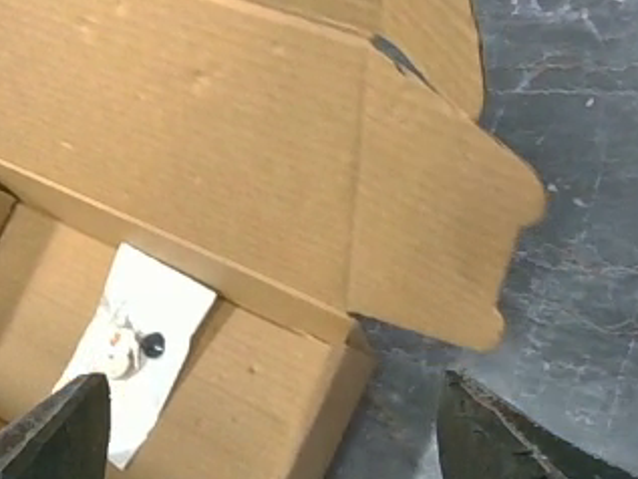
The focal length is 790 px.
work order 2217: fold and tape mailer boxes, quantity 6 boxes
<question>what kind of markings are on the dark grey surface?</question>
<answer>pale scuffs, scratches and specks</answer>
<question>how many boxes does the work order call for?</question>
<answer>the work order calls for 6 boxes.</answer>
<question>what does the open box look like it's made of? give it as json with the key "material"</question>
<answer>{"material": "cardboard"}</answer>
<question>Am I right that the box at column 145, row 117 is closer to the camera than the spot at pixel column 79, row 451, or not?</question>
<answer>no</answer>
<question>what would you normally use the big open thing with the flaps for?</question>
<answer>it's normally used for packing, storing or shipping things.</answer>
